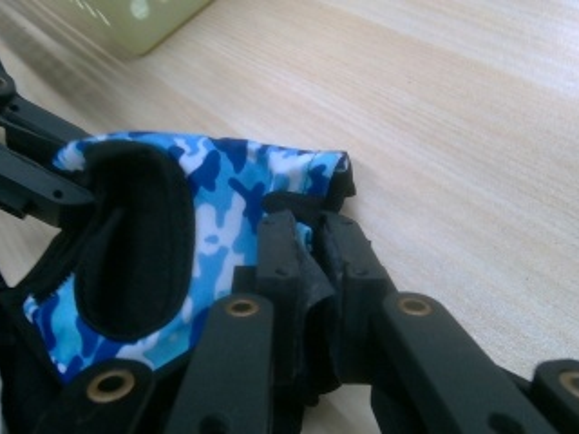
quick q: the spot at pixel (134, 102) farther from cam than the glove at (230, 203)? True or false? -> True
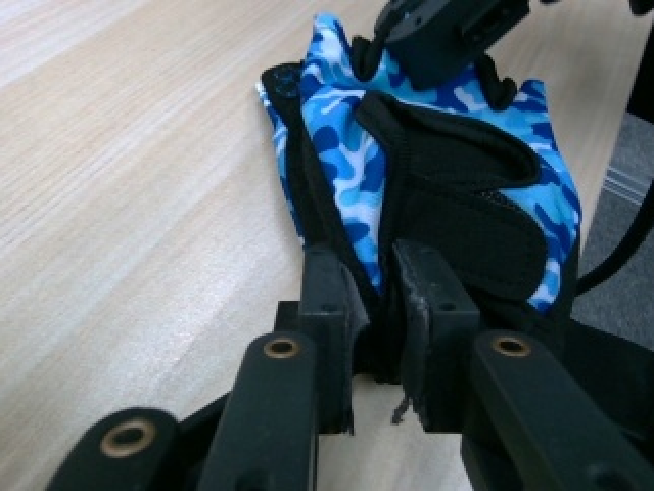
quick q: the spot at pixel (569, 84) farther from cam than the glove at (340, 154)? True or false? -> True
